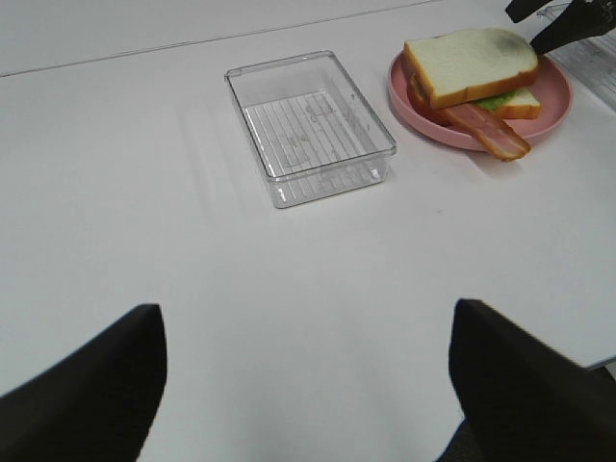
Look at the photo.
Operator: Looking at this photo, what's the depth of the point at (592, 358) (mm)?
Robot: 372 mm
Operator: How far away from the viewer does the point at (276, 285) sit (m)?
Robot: 0.419 m
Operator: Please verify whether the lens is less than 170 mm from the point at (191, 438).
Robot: no
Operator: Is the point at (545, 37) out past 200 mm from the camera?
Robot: yes
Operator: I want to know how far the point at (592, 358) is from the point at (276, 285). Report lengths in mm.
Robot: 257 mm
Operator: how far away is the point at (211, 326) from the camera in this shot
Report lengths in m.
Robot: 0.393 m
